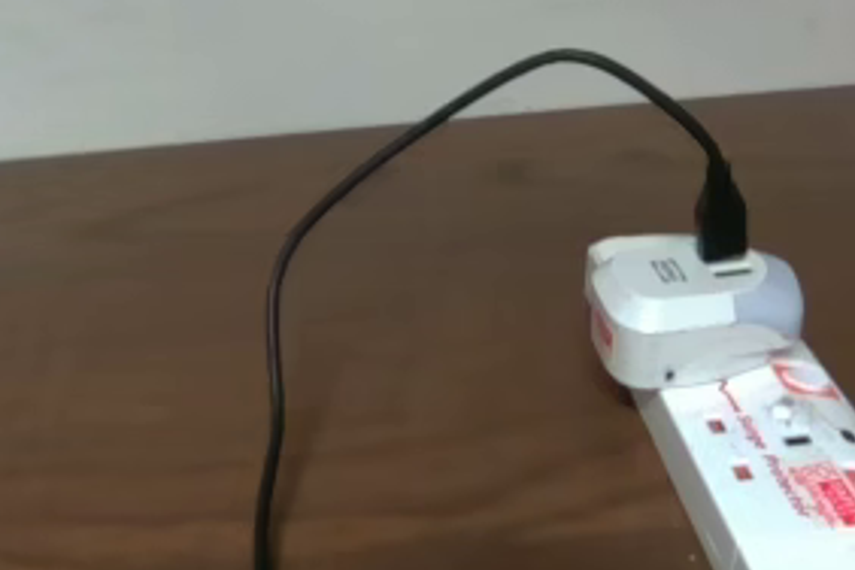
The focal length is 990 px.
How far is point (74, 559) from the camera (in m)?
0.332
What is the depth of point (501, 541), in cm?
32.0
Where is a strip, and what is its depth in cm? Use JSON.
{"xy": [771, 483], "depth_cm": 29.5}
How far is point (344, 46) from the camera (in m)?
0.591
